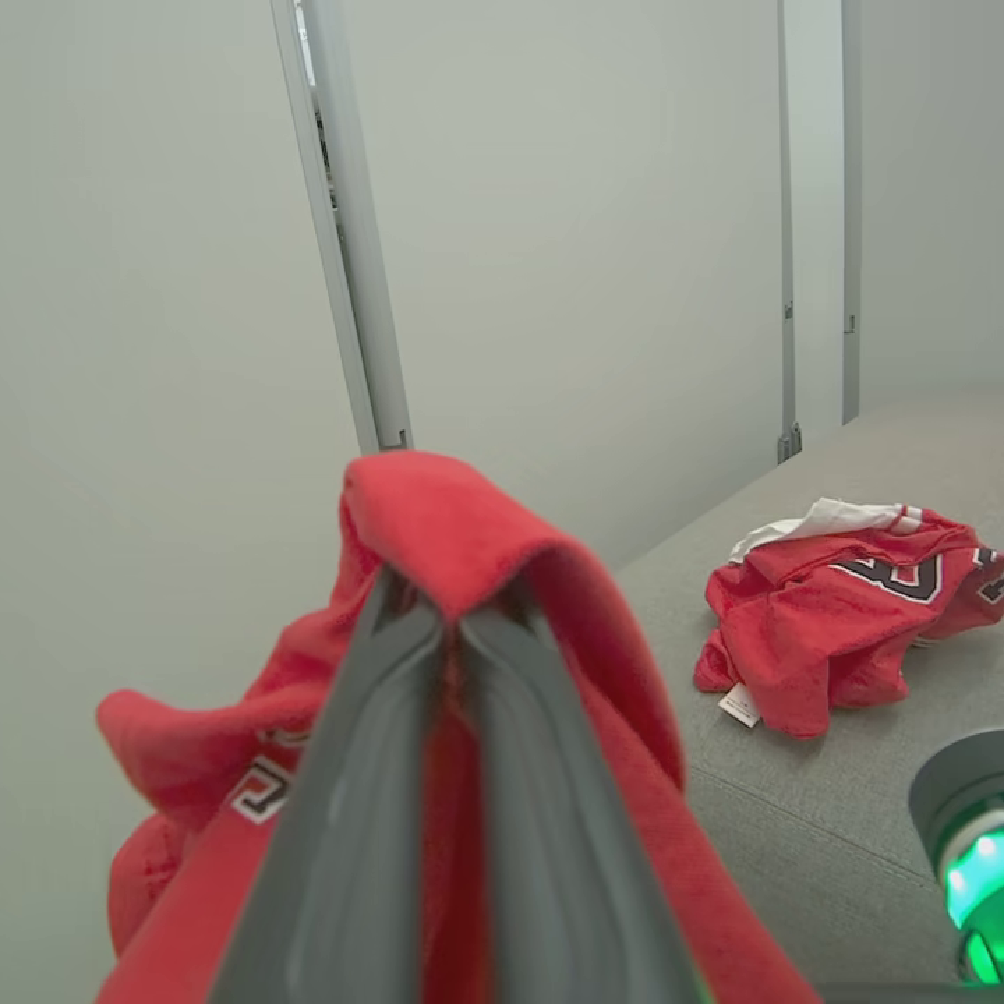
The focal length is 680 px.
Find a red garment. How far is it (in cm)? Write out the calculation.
Position in the image: (849, 583)
Opposite edges: (777, 523), (902, 675)
Size in pixels = sqrt((902 - 777)^2 + (675 - 523)^2) = 197 px
Physical size: about 13.0 cm
Distance = focal length * physical size / size in pixels = 680 * 13.0 / 197 = 44.9 cm
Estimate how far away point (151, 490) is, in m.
0.608
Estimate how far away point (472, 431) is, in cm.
87.3
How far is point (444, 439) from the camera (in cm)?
83.7
